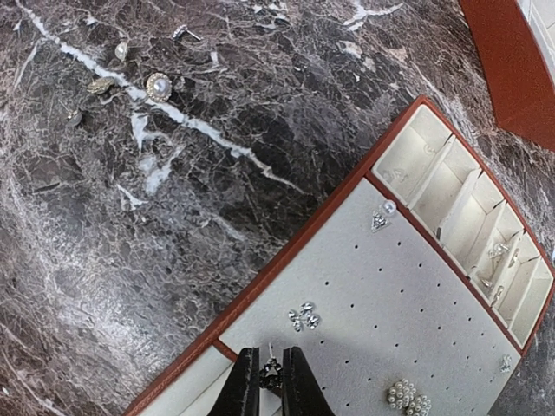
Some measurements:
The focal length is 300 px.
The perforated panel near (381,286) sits 0.11 meters from the camera.
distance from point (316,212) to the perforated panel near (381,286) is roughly 0.04 meters
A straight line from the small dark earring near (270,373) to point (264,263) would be 0.05 meters long.
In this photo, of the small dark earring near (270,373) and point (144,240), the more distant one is point (144,240).
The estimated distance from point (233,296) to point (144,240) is 0.05 meters.
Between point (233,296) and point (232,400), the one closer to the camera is point (232,400).
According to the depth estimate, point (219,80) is 0.14 meters from the camera.
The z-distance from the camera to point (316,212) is 0.12 meters.
